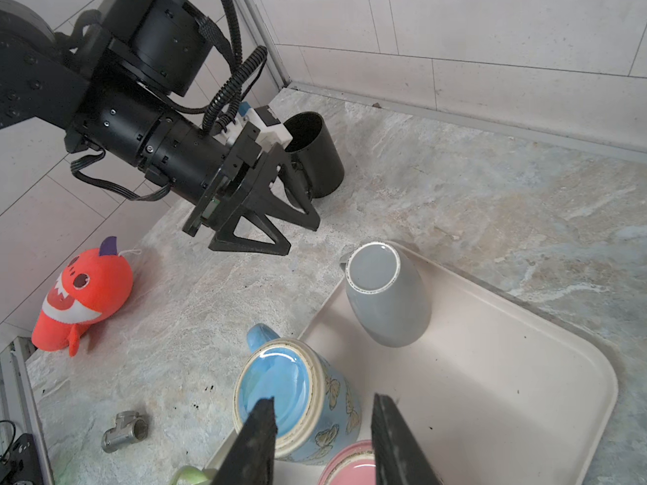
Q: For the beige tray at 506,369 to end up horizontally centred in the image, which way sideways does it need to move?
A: left
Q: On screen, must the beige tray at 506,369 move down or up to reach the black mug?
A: up
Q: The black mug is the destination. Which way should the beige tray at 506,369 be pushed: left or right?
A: left
